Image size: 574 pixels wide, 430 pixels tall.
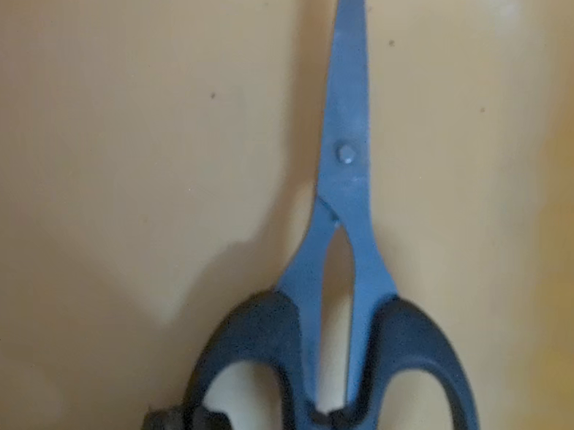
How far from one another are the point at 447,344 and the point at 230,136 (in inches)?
2.53

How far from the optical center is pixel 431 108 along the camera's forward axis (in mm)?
128

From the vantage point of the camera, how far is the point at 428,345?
12.0 cm

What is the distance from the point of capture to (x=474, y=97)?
0.438 ft

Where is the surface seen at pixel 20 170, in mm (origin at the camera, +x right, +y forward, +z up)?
(-50, 85, 8)

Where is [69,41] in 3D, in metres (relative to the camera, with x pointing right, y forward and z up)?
(-0.042, 0.086, 0.032)

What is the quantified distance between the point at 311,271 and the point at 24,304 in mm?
60

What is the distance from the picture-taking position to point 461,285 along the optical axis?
140 millimetres

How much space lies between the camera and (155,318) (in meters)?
0.100

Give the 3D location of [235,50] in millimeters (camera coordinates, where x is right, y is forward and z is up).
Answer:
(-11, 102, 33)

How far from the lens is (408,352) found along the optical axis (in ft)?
0.388

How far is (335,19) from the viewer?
4.37 inches

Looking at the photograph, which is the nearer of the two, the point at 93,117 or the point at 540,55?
the point at 93,117

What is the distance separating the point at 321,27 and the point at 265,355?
0.067m

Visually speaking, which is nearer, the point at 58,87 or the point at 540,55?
the point at 58,87

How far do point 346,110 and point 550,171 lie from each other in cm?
5.8

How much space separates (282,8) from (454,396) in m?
0.089

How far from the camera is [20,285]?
0.087 m

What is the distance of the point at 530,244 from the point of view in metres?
0.144

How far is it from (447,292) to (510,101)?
1.89 inches
